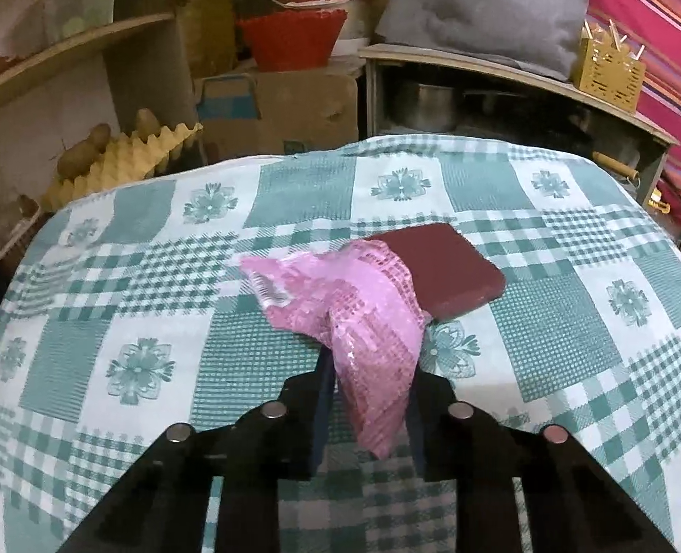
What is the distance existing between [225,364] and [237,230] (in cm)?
10.9

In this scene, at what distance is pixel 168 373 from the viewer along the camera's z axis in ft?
0.478

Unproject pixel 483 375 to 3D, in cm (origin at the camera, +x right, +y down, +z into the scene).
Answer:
(6.8, 4.9, 13.7)

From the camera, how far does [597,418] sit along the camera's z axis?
0.358 ft

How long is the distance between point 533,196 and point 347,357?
0.821 ft

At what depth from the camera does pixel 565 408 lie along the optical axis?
117mm

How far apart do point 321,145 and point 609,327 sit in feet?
1.749

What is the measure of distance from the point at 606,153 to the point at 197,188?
35.37 inches

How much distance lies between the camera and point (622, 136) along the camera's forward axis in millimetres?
488

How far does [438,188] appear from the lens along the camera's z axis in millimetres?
248

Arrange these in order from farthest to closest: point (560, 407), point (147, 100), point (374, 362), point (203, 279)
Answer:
point (147, 100) > point (203, 279) > point (560, 407) > point (374, 362)

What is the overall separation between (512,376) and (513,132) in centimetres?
78.9

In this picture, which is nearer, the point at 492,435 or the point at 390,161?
the point at 492,435

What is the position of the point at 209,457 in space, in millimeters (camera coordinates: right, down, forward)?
(-34, 45, 65)

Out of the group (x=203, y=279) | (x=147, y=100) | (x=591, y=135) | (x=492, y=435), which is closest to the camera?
(x=492, y=435)

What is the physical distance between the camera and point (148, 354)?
15.3 cm

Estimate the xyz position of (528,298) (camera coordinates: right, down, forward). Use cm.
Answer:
(11.4, 1.3, 16.8)

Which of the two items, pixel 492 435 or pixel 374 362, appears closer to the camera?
pixel 492 435

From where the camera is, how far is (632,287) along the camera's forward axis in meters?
0.163

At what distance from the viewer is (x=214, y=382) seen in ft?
0.469

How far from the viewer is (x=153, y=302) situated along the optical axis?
7.07 inches

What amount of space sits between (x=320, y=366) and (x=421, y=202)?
175mm

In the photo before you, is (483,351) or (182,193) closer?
(483,351)
